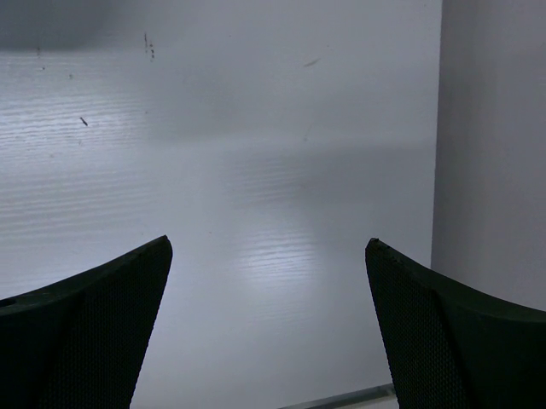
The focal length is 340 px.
depth at the spot at pixel (371,86): 0.27 meters
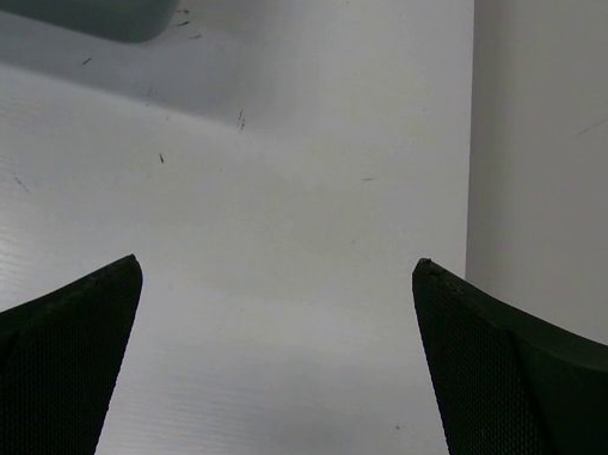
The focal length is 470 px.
depth at the spot at pixel (75,400): 0.11 meters
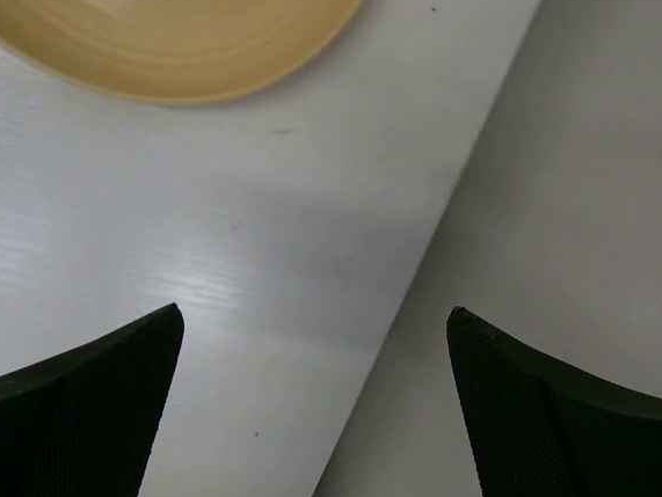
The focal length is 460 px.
depth at the spot at pixel (318,184): 0.26 meters
